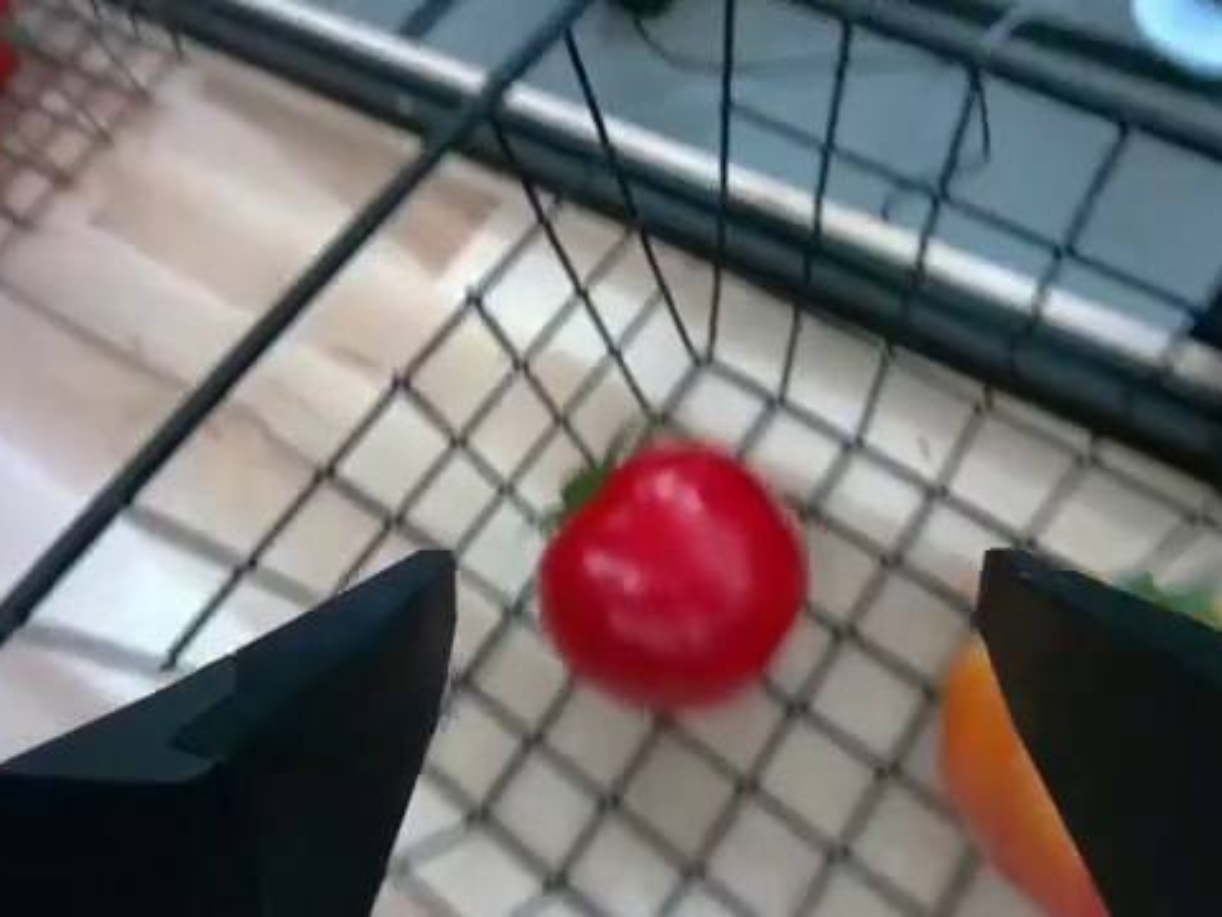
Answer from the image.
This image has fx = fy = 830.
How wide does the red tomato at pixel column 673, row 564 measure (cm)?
6.1 centimetres.

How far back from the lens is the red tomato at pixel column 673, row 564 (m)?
0.182 metres.

